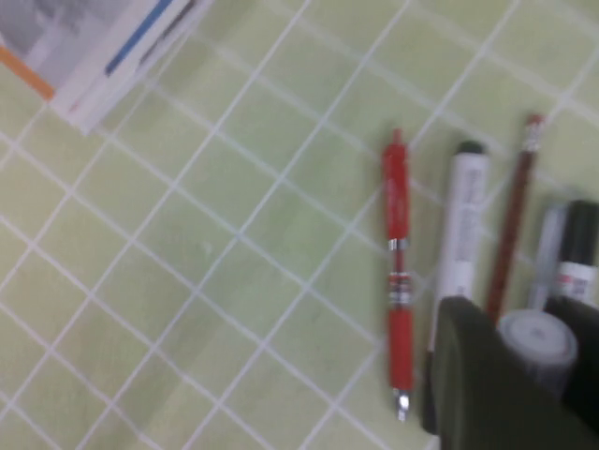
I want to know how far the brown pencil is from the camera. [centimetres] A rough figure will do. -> 29
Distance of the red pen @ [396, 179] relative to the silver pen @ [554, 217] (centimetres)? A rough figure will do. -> 8
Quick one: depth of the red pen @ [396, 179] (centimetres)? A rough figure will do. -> 29
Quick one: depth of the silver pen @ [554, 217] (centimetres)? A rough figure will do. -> 28
